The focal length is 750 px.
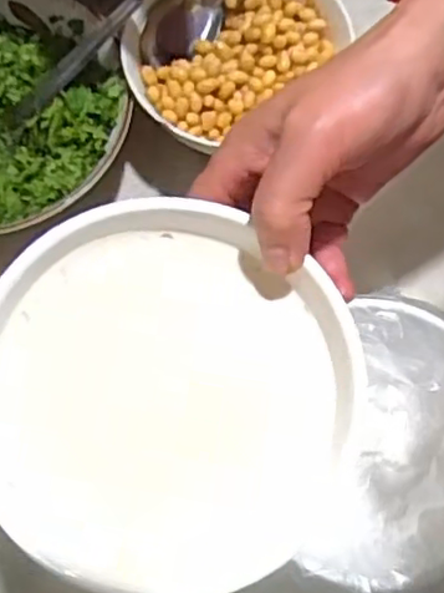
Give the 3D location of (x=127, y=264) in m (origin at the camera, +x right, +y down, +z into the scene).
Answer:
(-0.039, -0.013, 0.313)

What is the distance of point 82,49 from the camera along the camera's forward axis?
0.461m

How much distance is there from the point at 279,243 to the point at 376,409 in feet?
0.653

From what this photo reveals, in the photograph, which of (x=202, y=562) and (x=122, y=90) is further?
(x=122, y=90)

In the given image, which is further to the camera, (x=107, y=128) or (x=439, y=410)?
(x=107, y=128)

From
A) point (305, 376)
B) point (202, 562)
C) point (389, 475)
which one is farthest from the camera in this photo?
point (389, 475)

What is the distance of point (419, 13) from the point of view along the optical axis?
0.292m

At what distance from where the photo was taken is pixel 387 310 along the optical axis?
1.361ft

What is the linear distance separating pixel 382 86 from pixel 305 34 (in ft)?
0.728

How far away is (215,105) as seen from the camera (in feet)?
1.547

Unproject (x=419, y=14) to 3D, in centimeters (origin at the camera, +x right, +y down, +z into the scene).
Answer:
(7.5, -10.7, 29.2)

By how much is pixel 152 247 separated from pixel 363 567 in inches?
7.75

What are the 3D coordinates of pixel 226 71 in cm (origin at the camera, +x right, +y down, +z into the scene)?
(0.3, -13.9, 47.3)

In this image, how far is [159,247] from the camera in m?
0.316

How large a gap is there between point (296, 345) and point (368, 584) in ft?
0.468

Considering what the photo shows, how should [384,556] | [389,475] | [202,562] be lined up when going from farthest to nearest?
[389,475]
[384,556]
[202,562]

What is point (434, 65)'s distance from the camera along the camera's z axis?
0.290 m

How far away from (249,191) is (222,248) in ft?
0.086

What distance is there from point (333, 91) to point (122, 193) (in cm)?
25.0

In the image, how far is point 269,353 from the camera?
31.0 centimetres

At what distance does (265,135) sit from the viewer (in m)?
0.300

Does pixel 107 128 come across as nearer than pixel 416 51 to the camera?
No

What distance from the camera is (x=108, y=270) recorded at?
0.311 meters
